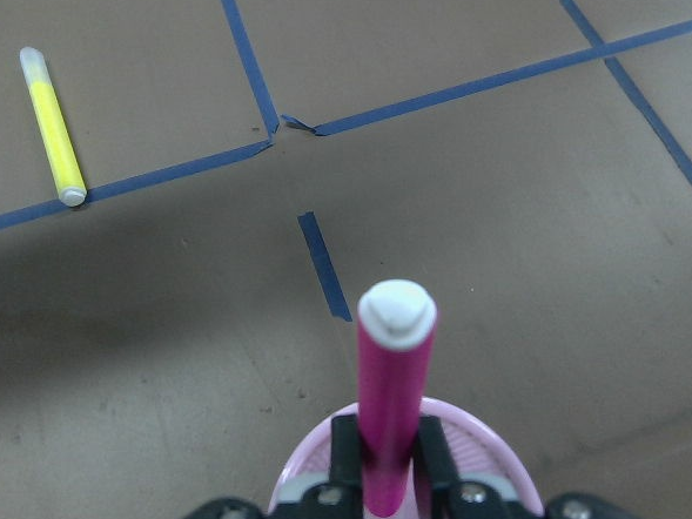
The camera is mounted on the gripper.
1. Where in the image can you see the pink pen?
x=391, y=395
